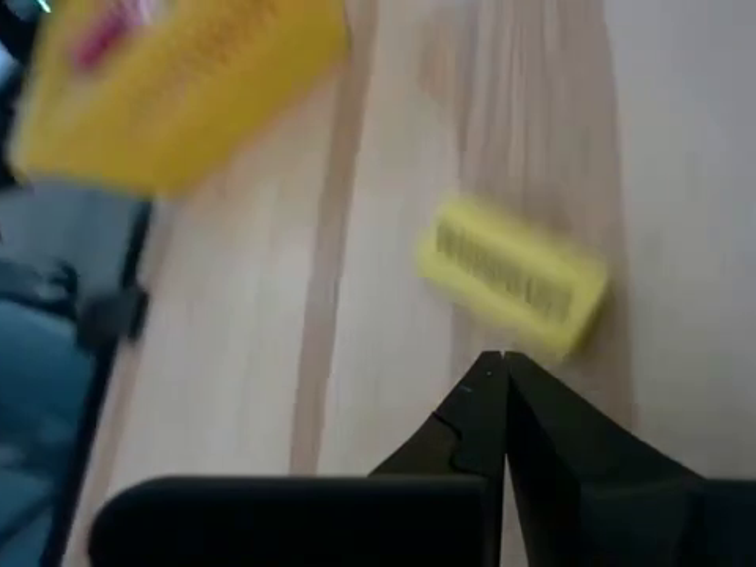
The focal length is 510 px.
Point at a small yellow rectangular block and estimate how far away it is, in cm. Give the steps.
Pixel: (512, 290)
Opposite edges: (486, 318), (534, 229)
Span in pixels = √((534 − 486)² + (318 − 229)²) = 101 px
Physical span ≈ 2.3 cm
Depth = focal length × physical span / span in pixels = 510 × 2.3 / 101 = 11.6 cm
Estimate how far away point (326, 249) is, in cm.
17.3
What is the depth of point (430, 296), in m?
0.142
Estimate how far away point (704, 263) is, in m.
0.103
